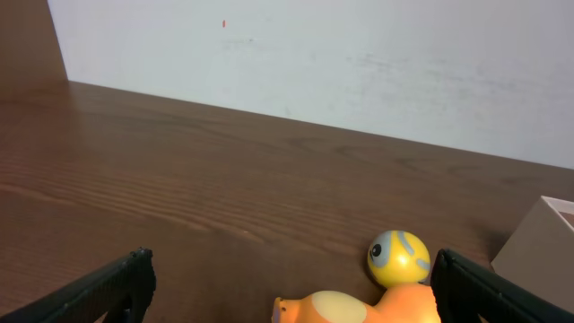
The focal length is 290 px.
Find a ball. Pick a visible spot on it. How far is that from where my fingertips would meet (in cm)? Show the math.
Where the fingertips would meet: pixel (286, 265), depth ≈ 9.5 cm
Ball: pixel (397, 256), depth ≈ 26.4 cm
Forward = object depth - fingertip depth = 26.4 - 9.5 = 16.9 cm
Right of the fingertips ≈ 10.0 cm
Down from the fingertips ≈ 5.1 cm
Distance = sqrt(forward^2 + right^2 + down^2) = sqrt(16.9^2 + 10.0^2 + 5.1^2) = 20.3 cm
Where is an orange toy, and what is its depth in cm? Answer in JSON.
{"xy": [407, 305], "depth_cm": 21.3}
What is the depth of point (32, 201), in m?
0.33
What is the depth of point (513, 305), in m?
0.06
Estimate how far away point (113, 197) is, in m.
0.35
